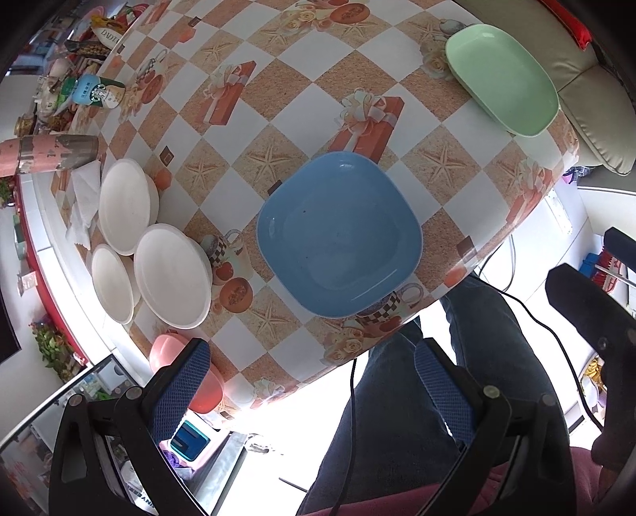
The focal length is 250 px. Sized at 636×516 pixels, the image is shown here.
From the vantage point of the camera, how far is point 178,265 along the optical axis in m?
0.266

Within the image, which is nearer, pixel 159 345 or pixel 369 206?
pixel 369 206

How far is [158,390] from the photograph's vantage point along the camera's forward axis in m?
0.064

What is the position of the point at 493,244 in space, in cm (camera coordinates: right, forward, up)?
(18.1, 19.7, 2.6)

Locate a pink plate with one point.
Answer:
[175, 353]

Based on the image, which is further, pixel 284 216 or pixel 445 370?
pixel 284 216

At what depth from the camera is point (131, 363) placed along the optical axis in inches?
53.16

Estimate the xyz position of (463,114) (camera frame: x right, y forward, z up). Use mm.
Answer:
(144, 168, 148)

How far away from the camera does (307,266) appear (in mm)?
236

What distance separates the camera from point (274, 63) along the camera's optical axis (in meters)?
0.186

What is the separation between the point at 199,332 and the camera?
0.291 m

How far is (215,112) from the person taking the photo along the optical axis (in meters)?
0.211

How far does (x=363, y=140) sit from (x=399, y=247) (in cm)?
10.1

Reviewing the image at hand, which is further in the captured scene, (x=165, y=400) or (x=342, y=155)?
(x=342, y=155)

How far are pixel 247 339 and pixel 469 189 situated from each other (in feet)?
0.945

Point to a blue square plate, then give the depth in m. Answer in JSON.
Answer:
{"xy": [338, 234], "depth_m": 0.221}

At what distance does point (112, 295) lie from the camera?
0.309 m

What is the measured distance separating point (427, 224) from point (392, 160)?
6.6 centimetres

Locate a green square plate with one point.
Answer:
(503,77)

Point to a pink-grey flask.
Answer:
[52,153]

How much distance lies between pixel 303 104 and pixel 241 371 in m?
0.317
